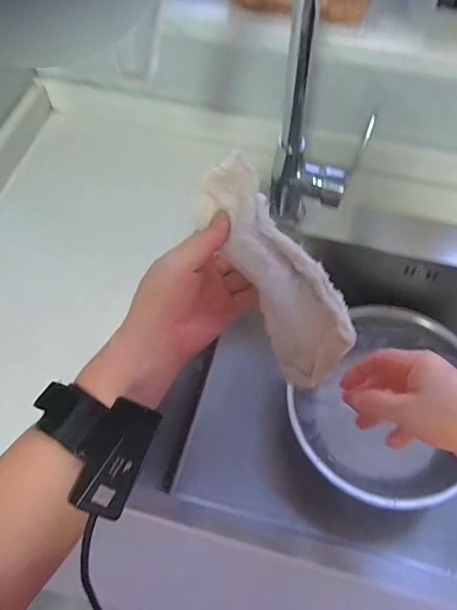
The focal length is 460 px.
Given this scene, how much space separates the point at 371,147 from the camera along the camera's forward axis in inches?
25.84

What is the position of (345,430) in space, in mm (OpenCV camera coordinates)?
(163, 175, 626)

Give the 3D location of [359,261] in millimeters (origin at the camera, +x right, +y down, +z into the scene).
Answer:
(178, -57, 621)

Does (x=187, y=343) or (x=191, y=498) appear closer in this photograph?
(x=187, y=343)

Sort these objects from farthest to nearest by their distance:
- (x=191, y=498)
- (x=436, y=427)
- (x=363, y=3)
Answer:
(x=191, y=498)
(x=363, y=3)
(x=436, y=427)

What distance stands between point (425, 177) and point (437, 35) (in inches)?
7.58

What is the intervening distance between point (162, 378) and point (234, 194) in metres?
0.145

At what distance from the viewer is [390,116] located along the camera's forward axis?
2.022 ft

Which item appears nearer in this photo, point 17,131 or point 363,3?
point 363,3

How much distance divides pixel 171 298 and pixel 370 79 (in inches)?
17.00

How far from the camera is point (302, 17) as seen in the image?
1.326 ft

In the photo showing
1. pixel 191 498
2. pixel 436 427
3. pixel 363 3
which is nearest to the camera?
pixel 436 427

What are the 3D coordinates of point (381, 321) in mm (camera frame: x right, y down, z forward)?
(212, 25, 629)

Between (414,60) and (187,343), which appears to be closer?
(187,343)

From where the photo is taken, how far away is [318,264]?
1.124ft

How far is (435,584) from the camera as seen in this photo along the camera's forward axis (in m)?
0.523

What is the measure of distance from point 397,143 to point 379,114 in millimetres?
57

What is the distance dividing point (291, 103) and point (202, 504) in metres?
0.512

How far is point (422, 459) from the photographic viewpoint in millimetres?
605

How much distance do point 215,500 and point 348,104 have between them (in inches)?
22.08

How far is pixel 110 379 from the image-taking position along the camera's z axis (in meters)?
0.312

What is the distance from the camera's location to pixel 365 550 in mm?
585

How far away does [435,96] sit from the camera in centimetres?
58.7
